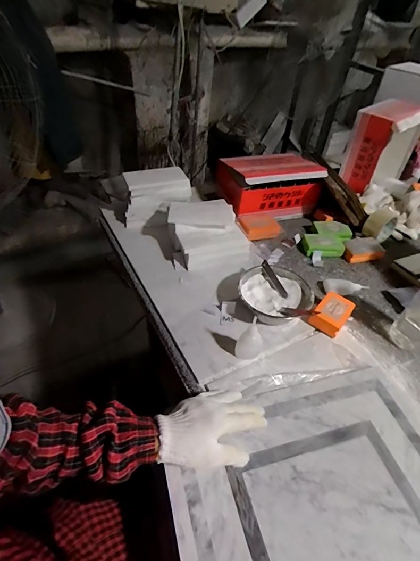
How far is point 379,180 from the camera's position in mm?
1077

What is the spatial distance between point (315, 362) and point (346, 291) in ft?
0.720

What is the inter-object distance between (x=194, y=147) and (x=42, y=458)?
1978mm

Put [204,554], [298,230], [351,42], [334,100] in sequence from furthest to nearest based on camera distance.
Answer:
[334,100]
[351,42]
[298,230]
[204,554]

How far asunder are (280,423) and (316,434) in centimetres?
5.3

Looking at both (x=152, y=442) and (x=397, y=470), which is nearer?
(x=152, y=442)

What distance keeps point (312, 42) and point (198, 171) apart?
980mm

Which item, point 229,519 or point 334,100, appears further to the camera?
point 334,100

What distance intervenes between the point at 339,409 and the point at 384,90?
99.2 centimetres

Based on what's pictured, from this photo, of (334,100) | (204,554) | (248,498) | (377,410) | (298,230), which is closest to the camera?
(204,554)

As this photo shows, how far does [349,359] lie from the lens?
0.606 m

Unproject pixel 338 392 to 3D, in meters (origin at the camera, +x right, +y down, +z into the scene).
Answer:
(0.212, 0.183, 0.549)

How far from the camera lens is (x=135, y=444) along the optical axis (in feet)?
1.320

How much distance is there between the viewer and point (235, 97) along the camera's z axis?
2.225m

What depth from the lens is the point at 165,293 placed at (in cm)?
71.8

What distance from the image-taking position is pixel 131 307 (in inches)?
70.94

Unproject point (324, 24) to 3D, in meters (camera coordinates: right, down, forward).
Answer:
(0.531, -1.189, 1.554)

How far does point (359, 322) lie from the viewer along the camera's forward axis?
689mm

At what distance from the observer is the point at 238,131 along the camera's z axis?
7.121 feet

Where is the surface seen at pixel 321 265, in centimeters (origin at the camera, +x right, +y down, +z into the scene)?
(26.9, -3.7, 80.7)

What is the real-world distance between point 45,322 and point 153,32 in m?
1.456

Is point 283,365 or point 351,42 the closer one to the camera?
point 283,365

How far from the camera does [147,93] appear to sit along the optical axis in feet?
5.711
